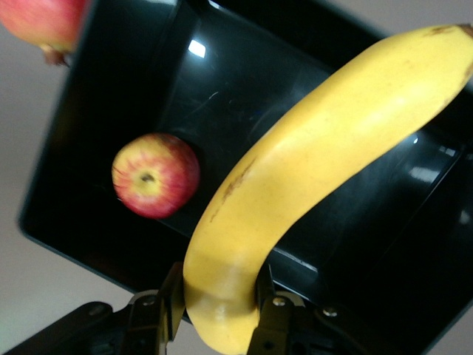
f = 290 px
Prompt: A curtain drawn across the picture starting from the left side would cover which first, the banana or the apple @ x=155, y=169?
Response: The apple.

Prompt: In standard image coordinates, is the x value of the banana less than half the image width?
Response: No.

Prompt: Which of the apple or the banana leaves more empty space between itself and the bottom of the image?
Response: The banana.

